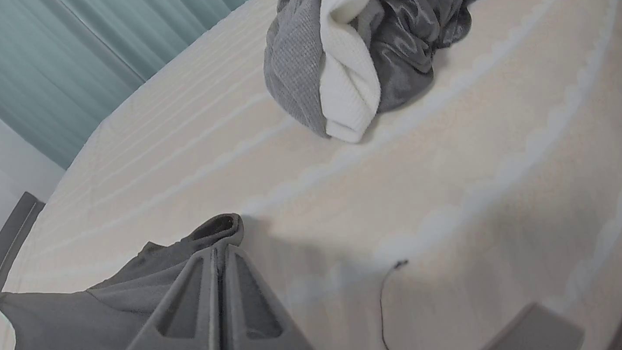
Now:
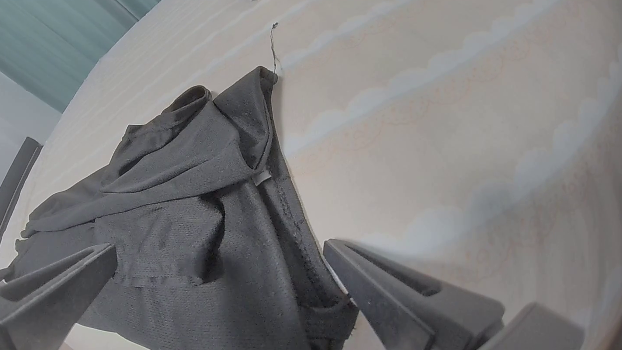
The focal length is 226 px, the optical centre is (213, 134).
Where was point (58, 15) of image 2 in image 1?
[61, 71]
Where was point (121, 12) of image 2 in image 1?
[125, 72]
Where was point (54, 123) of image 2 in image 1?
[55, 178]
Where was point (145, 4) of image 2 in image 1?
[152, 64]
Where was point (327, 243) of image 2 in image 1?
out of view
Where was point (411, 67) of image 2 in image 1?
out of view
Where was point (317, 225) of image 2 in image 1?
out of view
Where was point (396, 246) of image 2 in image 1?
out of view
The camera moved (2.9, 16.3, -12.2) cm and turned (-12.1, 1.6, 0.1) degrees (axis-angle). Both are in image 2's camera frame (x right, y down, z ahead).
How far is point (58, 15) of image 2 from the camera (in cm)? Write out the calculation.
Match in image 1: (61, 71)
Lens distortion: too large to triangulate
Depth ≈ 150.7 cm
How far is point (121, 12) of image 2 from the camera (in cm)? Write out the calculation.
Match in image 1: (125, 72)
Lens distortion: too large to triangulate
Depth ≈ 154.2 cm
